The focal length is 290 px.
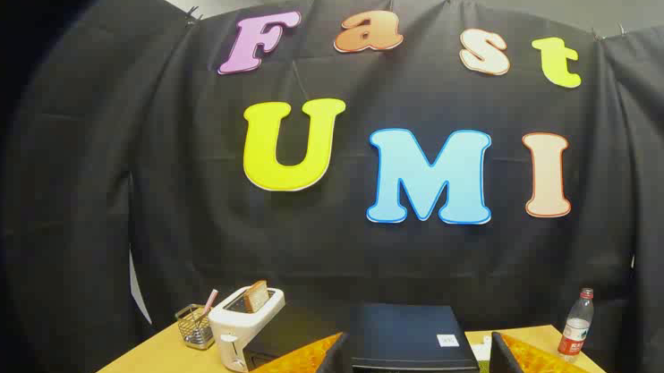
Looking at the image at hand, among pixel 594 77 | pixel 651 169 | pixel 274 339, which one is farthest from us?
pixel 594 77

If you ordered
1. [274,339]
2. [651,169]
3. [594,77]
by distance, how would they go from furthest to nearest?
[594,77], [651,169], [274,339]

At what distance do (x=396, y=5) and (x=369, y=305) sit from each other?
1.096 m

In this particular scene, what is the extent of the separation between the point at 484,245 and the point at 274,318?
59.3cm

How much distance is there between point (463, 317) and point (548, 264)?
12.64 inches

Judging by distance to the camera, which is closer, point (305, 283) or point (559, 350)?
point (559, 350)

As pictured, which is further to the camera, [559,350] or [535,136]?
[535,136]

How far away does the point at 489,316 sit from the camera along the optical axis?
664 mm

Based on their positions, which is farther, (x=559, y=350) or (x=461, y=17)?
(x=461, y=17)

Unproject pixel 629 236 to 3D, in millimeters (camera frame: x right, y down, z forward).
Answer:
(902, 155, 519)

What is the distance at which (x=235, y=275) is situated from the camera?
81.0 centimetres

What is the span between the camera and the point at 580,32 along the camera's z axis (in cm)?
68.8

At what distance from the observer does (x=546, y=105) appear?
70.8 cm

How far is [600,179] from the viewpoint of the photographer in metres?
0.598

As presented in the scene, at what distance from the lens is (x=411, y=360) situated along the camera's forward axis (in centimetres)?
29.2

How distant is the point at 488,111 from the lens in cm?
74.2

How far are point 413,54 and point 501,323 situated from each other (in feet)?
3.321

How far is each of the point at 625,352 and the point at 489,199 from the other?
81.3cm

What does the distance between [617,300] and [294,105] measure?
127.2 centimetres

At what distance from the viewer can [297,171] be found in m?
0.811

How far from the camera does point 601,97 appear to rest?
624 millimetres

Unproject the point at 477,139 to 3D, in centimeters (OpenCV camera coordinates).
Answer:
(40.2, -16.6, 73.9)

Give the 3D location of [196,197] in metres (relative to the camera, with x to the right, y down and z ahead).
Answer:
(-0.452, 0.023, 0.862)
